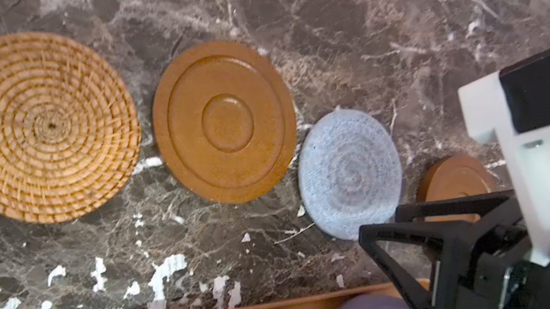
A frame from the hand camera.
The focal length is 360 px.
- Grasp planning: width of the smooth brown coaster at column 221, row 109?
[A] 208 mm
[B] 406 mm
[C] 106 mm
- C
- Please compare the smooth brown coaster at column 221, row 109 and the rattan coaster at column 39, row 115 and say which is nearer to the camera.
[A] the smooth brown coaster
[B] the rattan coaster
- B
